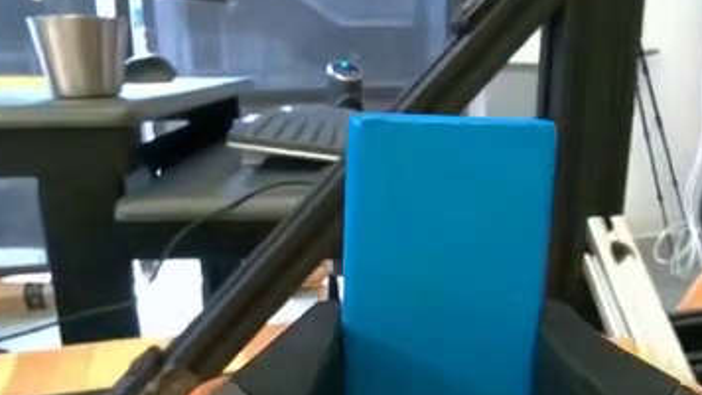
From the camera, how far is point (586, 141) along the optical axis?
29.4cm

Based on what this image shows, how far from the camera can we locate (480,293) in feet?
0.315

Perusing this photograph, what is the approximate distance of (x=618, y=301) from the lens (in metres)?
0.285

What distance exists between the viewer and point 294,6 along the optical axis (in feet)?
9.518

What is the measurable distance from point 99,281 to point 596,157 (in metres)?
0.466

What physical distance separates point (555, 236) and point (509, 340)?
0.712ft

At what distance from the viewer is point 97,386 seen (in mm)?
367

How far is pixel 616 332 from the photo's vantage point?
28.2cm

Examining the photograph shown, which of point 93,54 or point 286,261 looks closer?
point 286,261

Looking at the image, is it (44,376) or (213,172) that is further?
(213,172)

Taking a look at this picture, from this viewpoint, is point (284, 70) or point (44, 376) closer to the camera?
point (44, 376)

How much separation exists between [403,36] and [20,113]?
2.619m

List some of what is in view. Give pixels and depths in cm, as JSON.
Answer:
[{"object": "long blue block", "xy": [446, 334], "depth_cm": 9.7}]

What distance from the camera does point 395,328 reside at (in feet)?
0.319

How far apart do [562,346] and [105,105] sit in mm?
559

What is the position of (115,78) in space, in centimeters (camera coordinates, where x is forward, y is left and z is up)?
(64.8, 23.7, 12.0)

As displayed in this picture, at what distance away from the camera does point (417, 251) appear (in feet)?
0.313

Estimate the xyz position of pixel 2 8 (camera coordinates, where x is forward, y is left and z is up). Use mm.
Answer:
(2125, 1147, 620)
